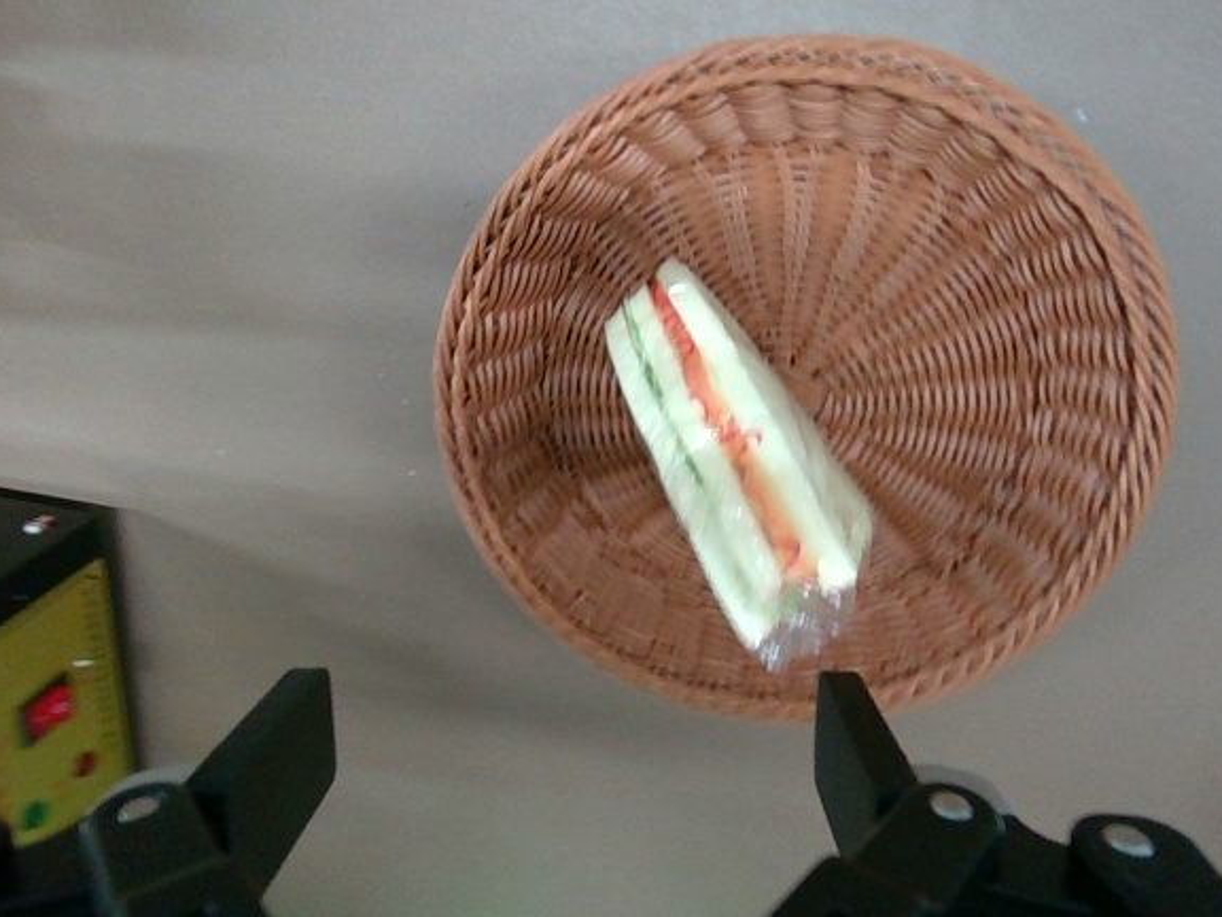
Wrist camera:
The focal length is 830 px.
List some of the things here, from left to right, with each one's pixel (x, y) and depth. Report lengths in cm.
wrapped sandwich: [779, 533], 28.4 cm
brown wicker basket: [966, 302], 34.4 cm

